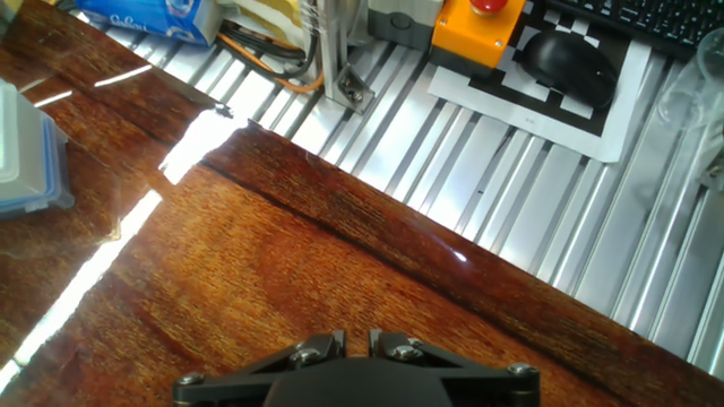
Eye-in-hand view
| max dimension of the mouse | 10.3 centimeters |
